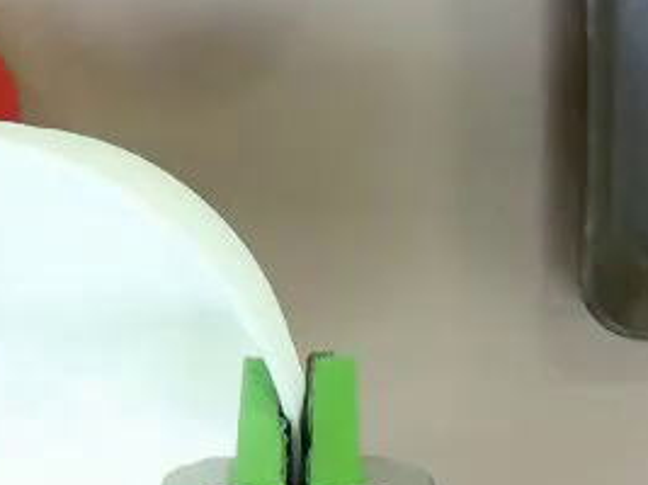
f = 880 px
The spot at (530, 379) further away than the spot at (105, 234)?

Yes

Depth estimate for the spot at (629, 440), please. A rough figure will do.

344 millimeters

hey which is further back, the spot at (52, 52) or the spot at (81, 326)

The spot at (52, 52)

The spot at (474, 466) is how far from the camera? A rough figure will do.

349 millimeters

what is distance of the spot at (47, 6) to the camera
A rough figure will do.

287 millimeters

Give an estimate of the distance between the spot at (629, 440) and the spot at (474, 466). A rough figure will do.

66 millimeters

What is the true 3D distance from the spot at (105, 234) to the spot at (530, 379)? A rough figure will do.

231 millimeters

